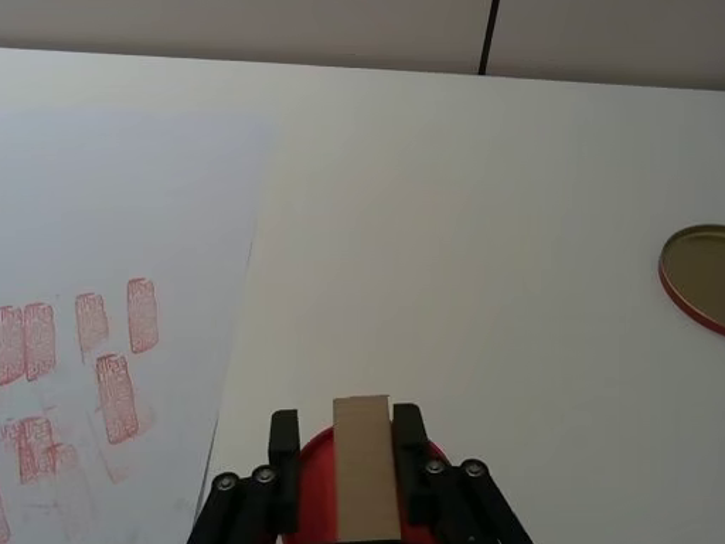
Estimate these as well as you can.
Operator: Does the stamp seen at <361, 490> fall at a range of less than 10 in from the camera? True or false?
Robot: true
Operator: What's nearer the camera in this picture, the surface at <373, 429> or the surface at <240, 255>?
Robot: surface at <373, 429>
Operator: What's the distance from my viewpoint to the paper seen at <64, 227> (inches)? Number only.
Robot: 11.3
